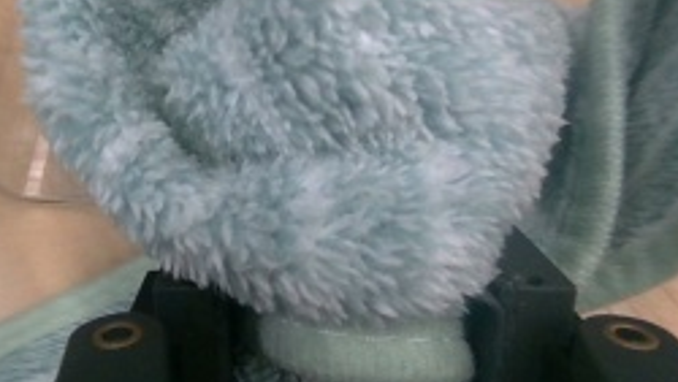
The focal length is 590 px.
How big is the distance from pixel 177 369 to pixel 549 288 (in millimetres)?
48

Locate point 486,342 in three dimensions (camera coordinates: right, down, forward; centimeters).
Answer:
(1.9, 2.0, 7.7)

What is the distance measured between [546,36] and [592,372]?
4.5cm

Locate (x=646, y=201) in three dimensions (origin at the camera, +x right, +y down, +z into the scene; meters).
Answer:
(0.052, 0.002, 0.105)

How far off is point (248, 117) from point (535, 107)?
3.8 centimetres

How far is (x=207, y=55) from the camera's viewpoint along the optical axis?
0.257 ft

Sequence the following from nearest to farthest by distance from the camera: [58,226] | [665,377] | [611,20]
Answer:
[665,377], [611,20], [58,226]

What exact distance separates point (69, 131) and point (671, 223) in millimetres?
97

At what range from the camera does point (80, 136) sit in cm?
7.6

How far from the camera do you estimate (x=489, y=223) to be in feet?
0.256

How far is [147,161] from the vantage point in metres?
0.076

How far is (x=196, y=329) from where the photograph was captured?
7.4 cm

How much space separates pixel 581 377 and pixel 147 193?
2.22 inches

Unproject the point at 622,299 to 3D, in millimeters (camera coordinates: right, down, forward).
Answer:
(53, 20, 115)

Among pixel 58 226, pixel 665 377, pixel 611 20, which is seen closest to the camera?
pixel 665 377

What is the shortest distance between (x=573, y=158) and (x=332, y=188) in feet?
0.159

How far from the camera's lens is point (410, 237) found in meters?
0.073

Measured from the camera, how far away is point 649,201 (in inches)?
4.11

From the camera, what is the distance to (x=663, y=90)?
99mm

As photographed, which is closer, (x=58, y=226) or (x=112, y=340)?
(x=112, y=340)

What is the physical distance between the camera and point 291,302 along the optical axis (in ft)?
0.242
